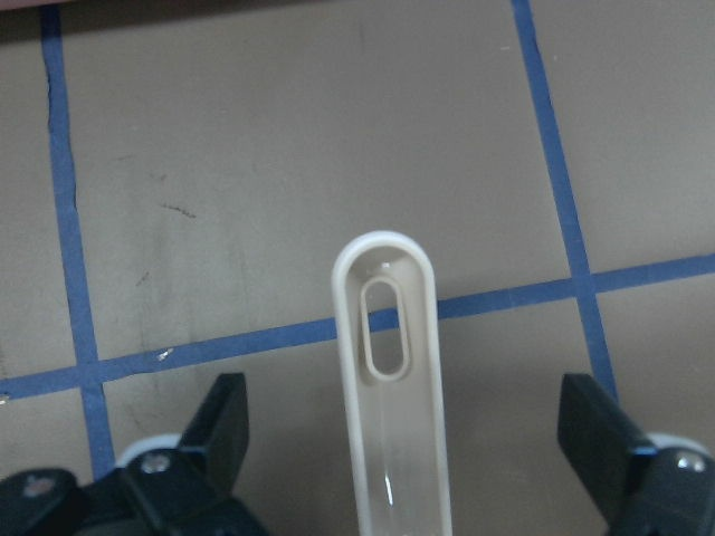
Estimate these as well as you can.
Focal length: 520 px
Work out whether the surface at <131, 486> or the surface at <270, 122> is the more distant one. Answer: The surface at <270, 122> sits farther back.
Find the depth of the surface at <258, 343>. Report lengths in centimetres. No need to be exact. Answer: Its depth is about 24 centimeters.
Checking: how far is the surface at <270, 122> from the surface at <111, 126> (centimetres)? No need to be exact. Answer: Close to 8 centimeters.
Could you estimate how far the surface at <456, 94> is from the camera (centimetres)? No need to be exact. Answer: I'd estimate 26 centimeters.
Where along the depth axis is the surface at <410, 226>, counting from the camera (centimetres)? No need to be exact. Answer: About 25 centimeters from the camera.
